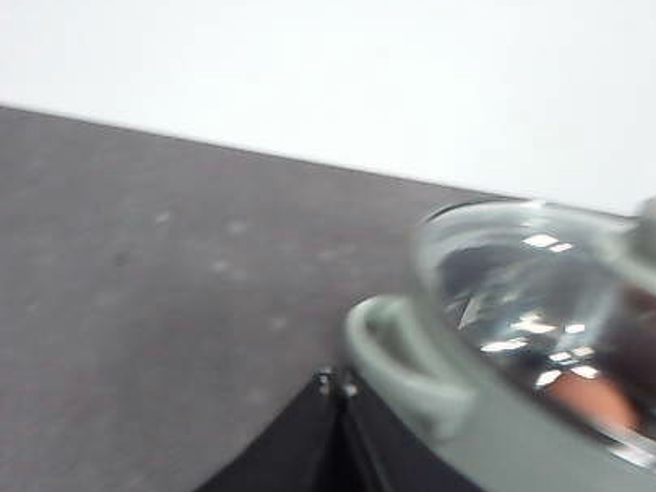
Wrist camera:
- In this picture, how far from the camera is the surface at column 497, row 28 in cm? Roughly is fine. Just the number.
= 81
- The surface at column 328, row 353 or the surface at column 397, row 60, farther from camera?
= surface at column 397, row 60
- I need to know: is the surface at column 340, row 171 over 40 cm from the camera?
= Yes.
